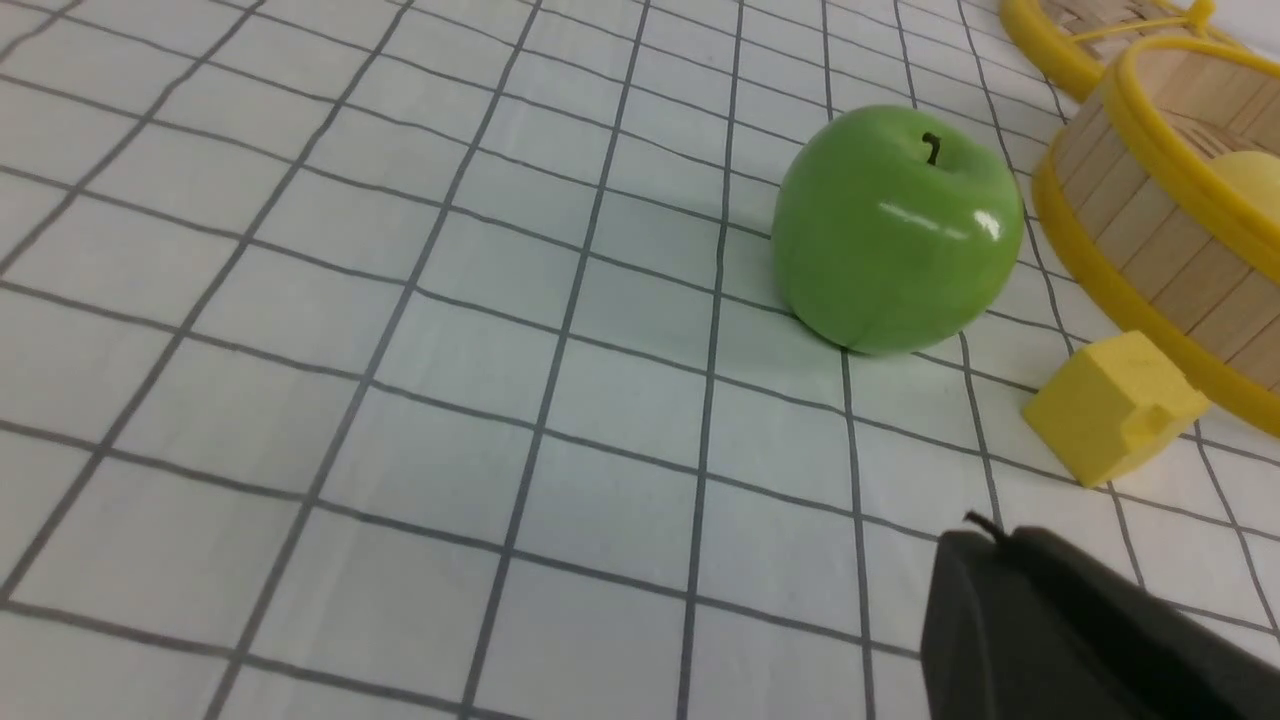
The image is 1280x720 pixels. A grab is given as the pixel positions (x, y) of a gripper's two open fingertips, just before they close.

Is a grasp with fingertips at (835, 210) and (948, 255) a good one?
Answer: No

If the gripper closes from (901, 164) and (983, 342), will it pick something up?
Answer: Yes

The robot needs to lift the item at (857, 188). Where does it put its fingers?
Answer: [[770, 164], [1015, 305]]

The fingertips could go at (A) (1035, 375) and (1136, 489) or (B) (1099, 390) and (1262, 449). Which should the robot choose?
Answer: A

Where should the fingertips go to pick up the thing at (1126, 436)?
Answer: [[1016, 381], [1175, 467]]

